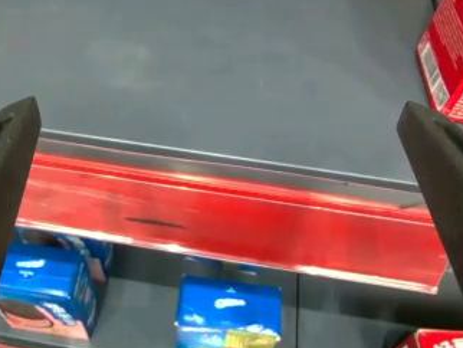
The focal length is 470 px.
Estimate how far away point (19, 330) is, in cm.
52.1
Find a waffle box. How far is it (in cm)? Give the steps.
Pixel: (230, 311)
Edges: (177, 317), (280, 330)
Span in pixels = sqrt((280 - 177)**2 + (330 - 317)**2) = 104 px
Actual span ~ 9.1 cm
Depth = focal length * actual span / span in pixels = 470 * 9.1 / 104 = 41.1 cm
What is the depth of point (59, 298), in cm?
43.4
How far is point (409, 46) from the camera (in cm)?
23.8
